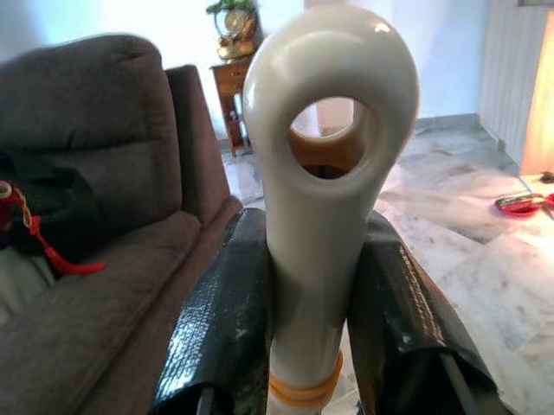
**Question:** Determine whether the cream broom handle at column 320, row 199 is positioned farther from the camera than point column 19, row 248. Reply YES or NO.
**Answer:** NO

**Question:** How far is it from the cream broom handle at column 320, row 199 over to point column 19, row 248?
**Answer:** Around 82.3 cm

**Question:** dist point column 128, row 221 to point column 373, row 198?
**Answer:** Around 85.3 cm

**Question:** Work out which of point column 527, row 342 and point column 373, row 198 is closer to the camera.
**Answer:** Point column 373, row 198

**Question:** Which is closer to the camera if you compare point column 537, row 332 and point column 296, row 348?
**Answer:** Point column 296, row 348

**Question:** closer to camera: point column 507, row 334 or point column 128, row 221?
**Answer:** Point column 128, row 221

**Question:** So how far is point column 507, row 334 from point column 537, row 332?
**Answer:** Around 8.1 cm

